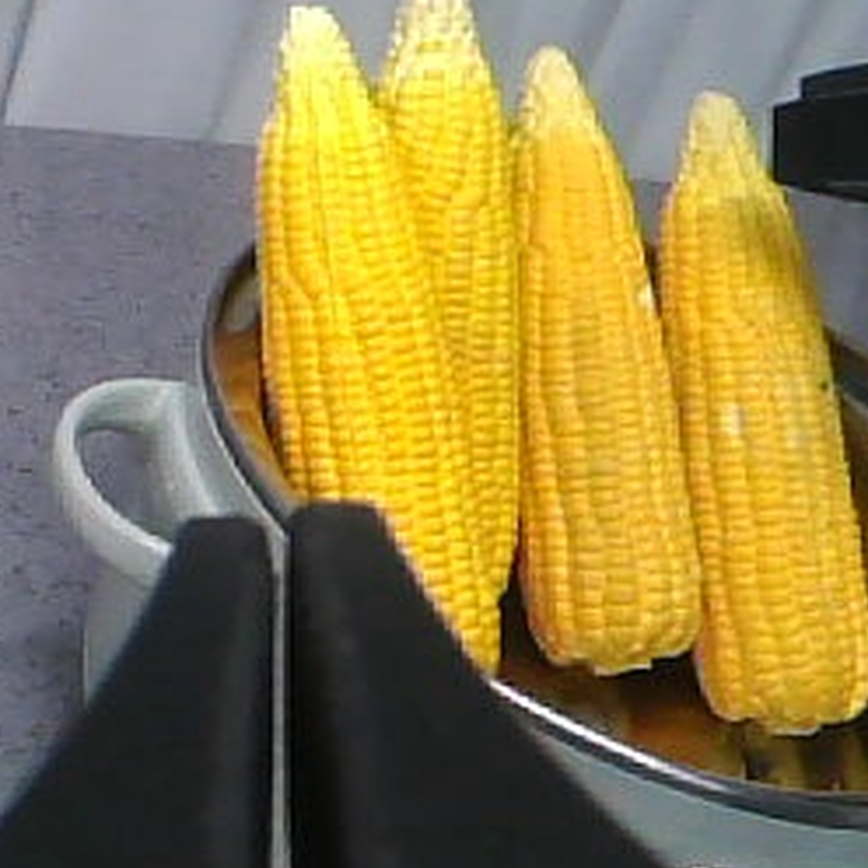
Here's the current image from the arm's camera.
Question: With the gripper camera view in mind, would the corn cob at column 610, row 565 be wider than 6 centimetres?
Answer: no

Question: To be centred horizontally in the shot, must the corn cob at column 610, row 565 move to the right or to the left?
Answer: left

